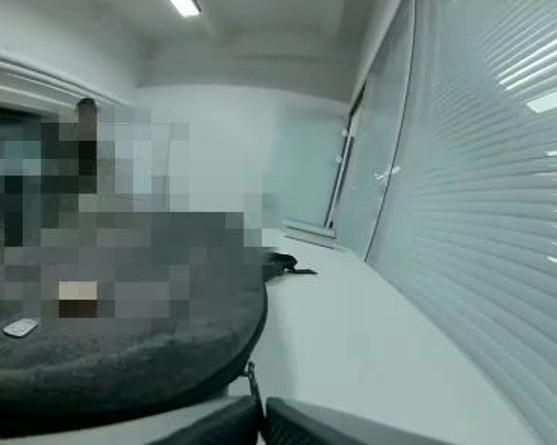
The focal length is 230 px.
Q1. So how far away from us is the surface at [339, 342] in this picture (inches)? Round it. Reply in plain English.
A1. The surface at [339, 342] sits about 9 inches away.

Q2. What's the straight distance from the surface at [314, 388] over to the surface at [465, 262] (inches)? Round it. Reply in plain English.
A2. It comes to 15 inches.

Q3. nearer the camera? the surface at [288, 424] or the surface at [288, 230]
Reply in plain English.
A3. The surface at [288, 424] is nearer the lens.

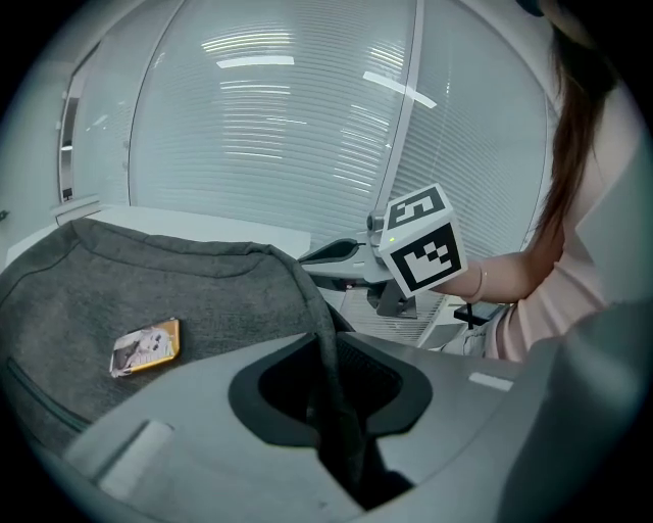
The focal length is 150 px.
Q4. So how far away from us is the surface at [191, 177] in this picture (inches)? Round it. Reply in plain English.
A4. The surface at [191, 177] sits about 16 inches away.

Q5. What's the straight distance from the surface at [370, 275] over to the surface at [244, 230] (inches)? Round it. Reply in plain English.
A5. It comes to 16 inches.

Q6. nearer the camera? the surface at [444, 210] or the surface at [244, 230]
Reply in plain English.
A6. The surface at [444, 210] is nearer the lens.

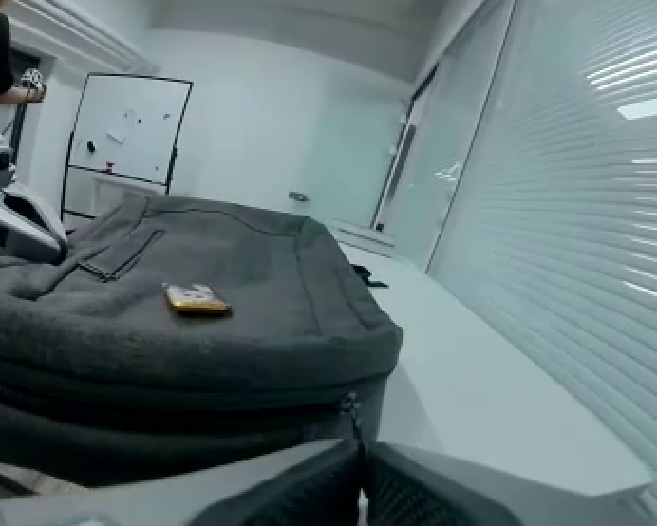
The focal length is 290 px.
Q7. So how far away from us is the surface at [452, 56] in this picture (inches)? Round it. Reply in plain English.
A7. The surface at [452, 56] sits about 63 inches away.

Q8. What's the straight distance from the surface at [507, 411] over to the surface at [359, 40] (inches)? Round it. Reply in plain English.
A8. It comes to 143 inches.

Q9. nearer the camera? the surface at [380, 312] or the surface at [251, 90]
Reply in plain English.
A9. The surface at [380, 312] is nearer the lens.

